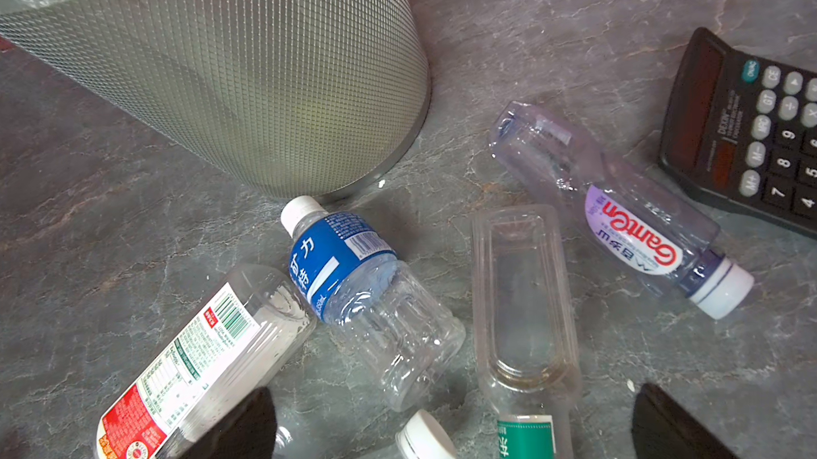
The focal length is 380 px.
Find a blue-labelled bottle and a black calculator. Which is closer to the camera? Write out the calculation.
Blue-labelled bottle: at (377, 308), depth: about 23.3 cm
Black calculator: at (779, 140), depth: about 25.9 cm
Compare the depths: 23.3 < 25.9
Closer to the camera: blue-labelled bottle
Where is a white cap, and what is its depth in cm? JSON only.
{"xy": [427, 447], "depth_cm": 21.3}
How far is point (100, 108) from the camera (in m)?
0.47
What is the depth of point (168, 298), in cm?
33.7
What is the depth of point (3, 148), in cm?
47.5
